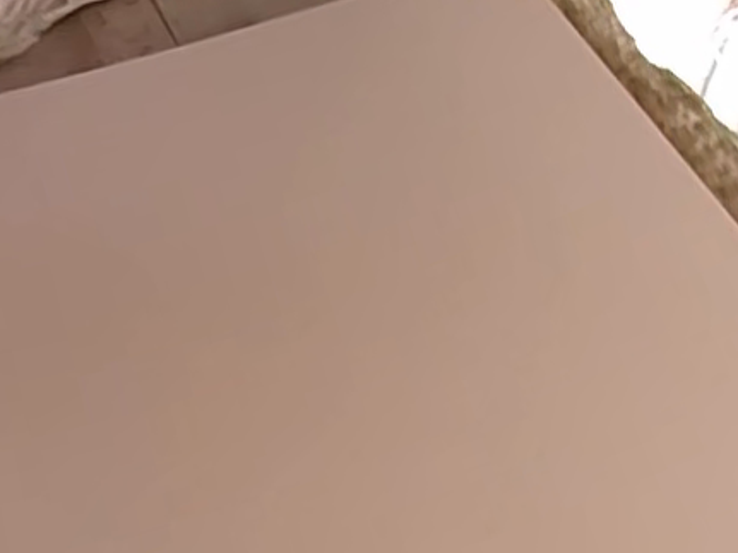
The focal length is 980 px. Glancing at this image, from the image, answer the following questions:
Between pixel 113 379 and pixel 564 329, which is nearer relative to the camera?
pixel 113 379

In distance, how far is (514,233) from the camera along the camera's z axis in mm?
704

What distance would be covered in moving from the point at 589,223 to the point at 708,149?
0.338m

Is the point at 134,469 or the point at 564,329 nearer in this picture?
the point at 134,469

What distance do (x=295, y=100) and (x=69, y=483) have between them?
277 millimetres

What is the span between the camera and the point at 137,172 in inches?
23.79

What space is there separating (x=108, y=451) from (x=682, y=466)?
1.150 feet

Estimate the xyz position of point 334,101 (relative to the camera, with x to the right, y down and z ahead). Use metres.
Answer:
(-0.024, -0.122, 0.674)

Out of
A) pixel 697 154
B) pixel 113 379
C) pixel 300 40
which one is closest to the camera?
pixel 113 379

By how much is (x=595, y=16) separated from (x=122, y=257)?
0.679 metres

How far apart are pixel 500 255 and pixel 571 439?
134 millimetres

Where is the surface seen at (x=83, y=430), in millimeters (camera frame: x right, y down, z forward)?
(-160, 84, 573)

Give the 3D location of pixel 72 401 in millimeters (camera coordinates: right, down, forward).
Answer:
(-166, 68, 571)

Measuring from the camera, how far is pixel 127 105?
2.029ft

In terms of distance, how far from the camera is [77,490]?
0.572 metres

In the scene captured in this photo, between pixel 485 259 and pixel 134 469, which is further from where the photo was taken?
pixel 485 259

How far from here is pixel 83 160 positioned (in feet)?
1.961

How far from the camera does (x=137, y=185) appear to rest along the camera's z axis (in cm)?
60.4

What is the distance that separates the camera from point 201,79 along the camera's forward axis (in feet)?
2.073

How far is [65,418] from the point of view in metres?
0.571

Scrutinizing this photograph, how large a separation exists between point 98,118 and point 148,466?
0.212 m

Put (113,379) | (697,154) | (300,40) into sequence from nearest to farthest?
(113,379), (300,40), (697,154)

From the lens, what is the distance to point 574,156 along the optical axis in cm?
71.8
